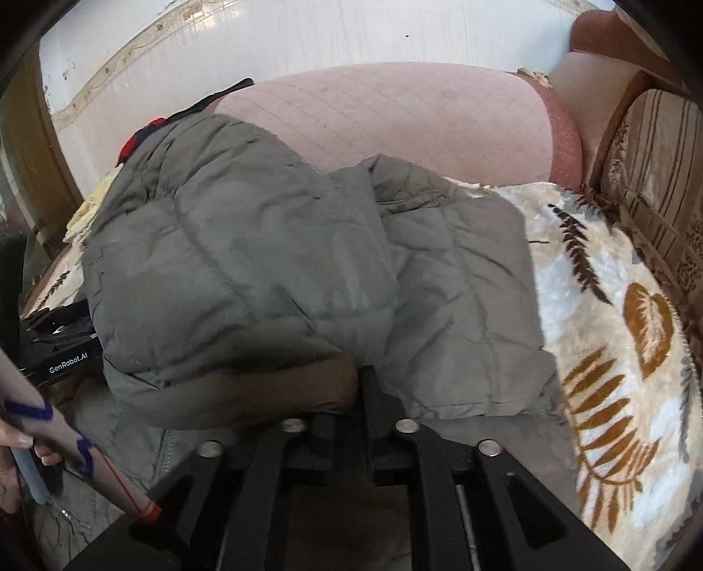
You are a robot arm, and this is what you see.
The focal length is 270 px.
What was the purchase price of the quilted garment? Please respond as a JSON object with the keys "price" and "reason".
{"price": null, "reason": "The purchase price cannot be determined from the photo."}

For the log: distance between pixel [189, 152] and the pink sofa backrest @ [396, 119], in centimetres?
31.8 centimetres

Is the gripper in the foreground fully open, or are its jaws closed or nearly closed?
Closed or nearly closed.

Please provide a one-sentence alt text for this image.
A robotic gripper handles a grey quilted garment lying on a sofa with a leaf-patterned cover.

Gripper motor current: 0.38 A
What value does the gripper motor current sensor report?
0.38 A

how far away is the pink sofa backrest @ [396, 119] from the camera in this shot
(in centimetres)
34.3 centimetres

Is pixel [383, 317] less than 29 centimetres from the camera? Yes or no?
Yes

